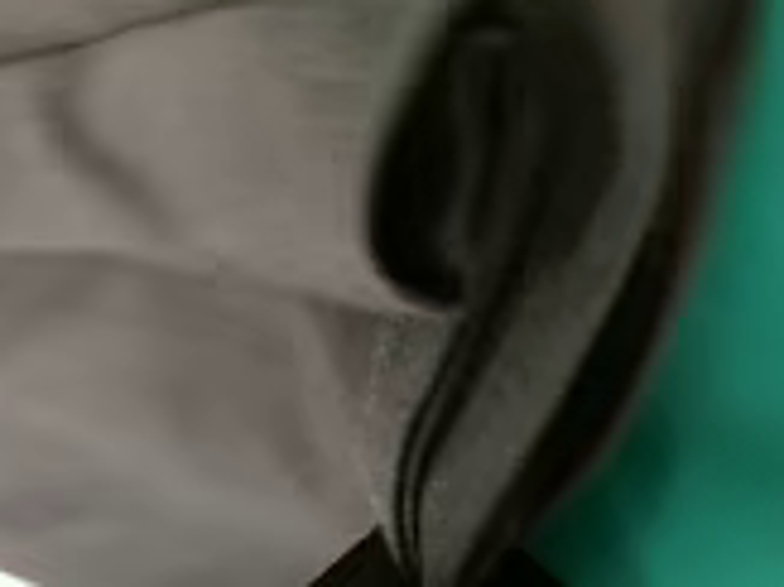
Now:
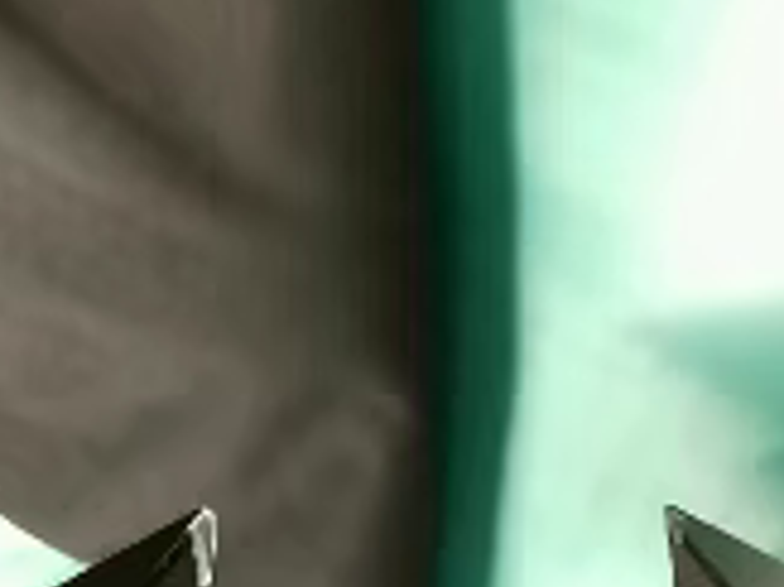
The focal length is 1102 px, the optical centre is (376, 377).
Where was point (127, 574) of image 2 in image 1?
on the gripper
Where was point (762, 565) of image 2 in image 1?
on the gripper
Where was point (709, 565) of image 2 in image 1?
on the gripper
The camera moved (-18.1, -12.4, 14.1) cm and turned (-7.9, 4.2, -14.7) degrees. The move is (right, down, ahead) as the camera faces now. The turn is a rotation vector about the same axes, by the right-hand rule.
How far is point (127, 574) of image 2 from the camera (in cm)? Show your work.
Same point in image 1: it moves with the camera, so can't triangulate
Depth by eye ~ 14.0 cm
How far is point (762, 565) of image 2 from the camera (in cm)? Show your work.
Same point in image 1: it moves with the camera, so can't triangulate
Depth by eye ~ 13.7 cm
